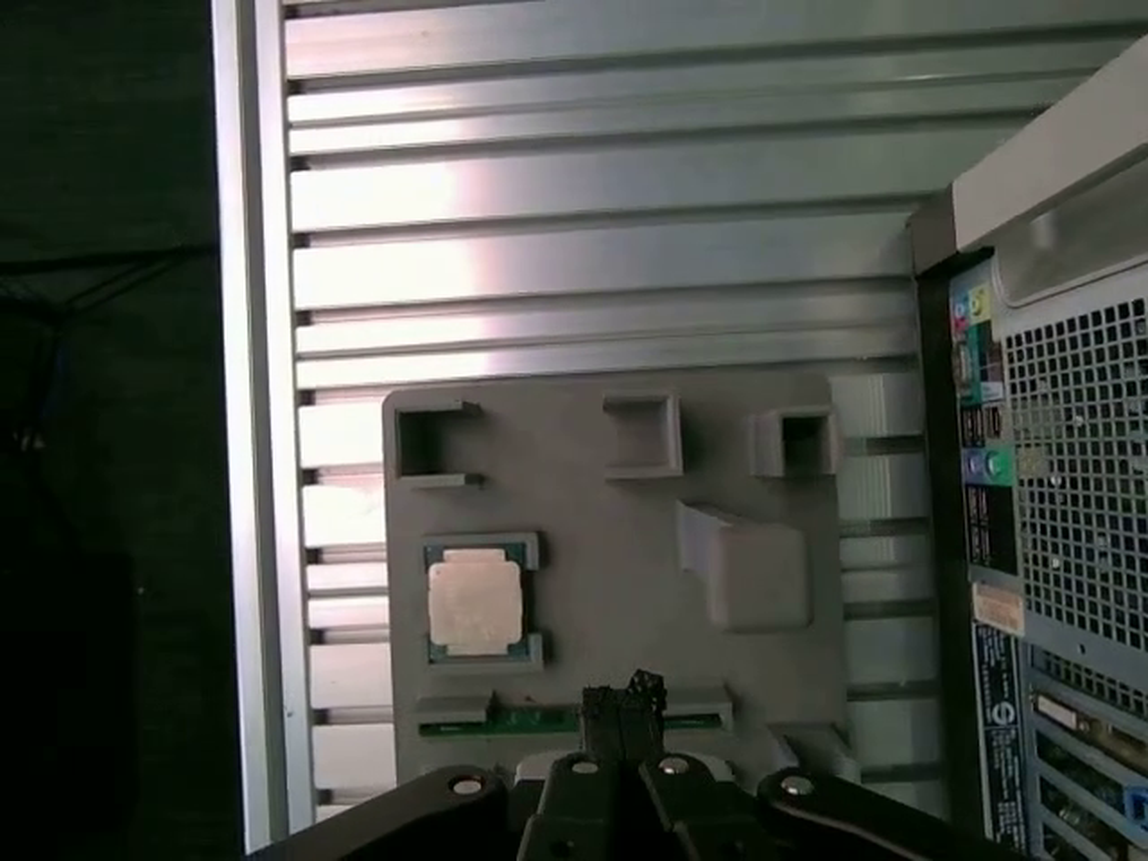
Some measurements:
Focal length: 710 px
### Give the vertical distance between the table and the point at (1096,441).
105 mm

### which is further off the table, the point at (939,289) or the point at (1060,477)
The point at (1060,477)

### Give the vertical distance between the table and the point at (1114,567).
110 mm

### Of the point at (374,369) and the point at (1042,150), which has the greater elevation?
The point at (1042,150)

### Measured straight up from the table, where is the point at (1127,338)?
124 mm

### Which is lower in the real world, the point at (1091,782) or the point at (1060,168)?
The point at (1091,782)

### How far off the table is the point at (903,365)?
0 mm

